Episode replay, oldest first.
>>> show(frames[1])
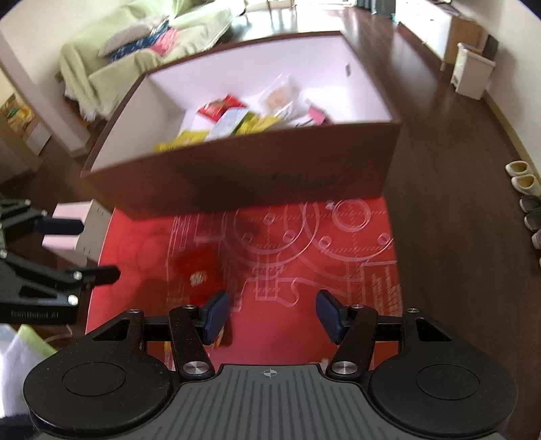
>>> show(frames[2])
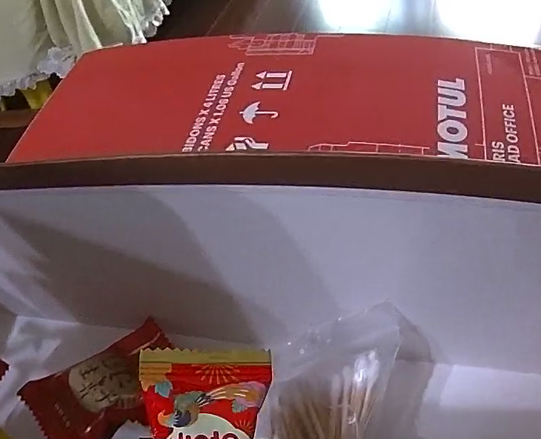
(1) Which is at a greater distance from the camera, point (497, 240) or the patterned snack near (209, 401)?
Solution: point (497, 240)
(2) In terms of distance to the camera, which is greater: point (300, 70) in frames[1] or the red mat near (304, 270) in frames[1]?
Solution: point (300, 70) in frames[1]
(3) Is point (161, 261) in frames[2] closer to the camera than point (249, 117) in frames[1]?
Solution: yes
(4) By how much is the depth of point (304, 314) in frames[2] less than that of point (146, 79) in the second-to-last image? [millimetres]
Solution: 135 mm
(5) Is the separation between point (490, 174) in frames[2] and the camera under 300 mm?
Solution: yes
